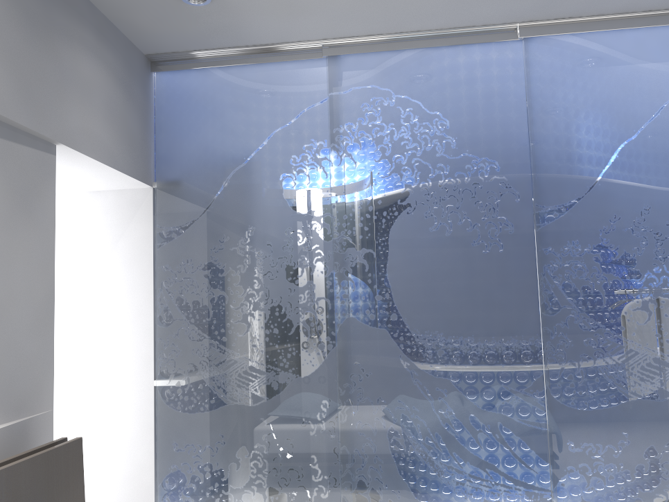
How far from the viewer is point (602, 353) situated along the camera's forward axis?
309 cm

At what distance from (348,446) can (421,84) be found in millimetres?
1986

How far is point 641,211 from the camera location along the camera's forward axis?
10.2 ft

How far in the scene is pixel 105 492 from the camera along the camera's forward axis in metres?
3.45

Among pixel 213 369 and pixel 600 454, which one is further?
pixel 213 369

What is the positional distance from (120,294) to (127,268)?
0.15m

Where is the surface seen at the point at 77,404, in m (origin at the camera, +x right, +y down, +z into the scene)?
(-1.46, 0.87, 3.51)

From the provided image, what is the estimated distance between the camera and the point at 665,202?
3110 mm

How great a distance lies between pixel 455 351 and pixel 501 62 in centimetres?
157

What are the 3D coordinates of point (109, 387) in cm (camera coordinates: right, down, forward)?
(-128, 78, 350)

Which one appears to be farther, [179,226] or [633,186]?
[179,226]

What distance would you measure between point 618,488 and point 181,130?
300 cm

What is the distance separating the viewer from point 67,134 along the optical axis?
2655 mm

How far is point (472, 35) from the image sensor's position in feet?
11.0

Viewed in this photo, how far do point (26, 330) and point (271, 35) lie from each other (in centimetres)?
195

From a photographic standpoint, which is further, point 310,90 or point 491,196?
point 310,90

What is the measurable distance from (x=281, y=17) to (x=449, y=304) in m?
1.71

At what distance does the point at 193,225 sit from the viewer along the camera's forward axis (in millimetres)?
3489

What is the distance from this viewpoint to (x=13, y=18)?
230cm

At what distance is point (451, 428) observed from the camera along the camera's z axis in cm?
318

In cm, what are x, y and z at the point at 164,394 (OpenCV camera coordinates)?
(-94, 80, 343)
